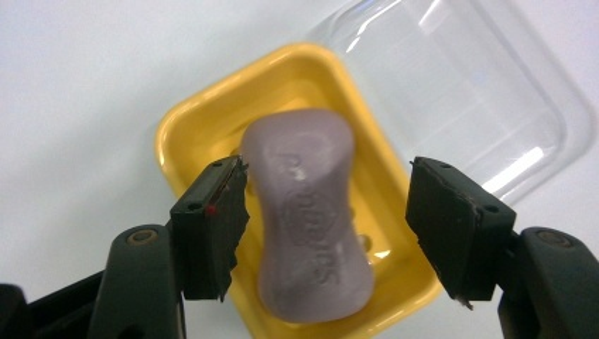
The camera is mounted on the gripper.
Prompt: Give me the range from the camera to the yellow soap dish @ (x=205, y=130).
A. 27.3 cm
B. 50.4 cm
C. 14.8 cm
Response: C. 14.8 cm

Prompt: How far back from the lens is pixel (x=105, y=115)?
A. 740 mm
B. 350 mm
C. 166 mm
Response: C. 166 mm

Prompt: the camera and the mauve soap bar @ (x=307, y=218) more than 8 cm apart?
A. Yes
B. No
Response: A. Yes

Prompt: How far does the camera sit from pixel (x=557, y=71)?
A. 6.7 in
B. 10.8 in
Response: A. 6.7 in

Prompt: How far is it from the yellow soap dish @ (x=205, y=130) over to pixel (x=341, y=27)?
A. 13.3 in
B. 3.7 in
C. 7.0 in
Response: B. 3.7 in

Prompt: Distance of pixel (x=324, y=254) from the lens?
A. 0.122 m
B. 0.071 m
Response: A. 0.122 m

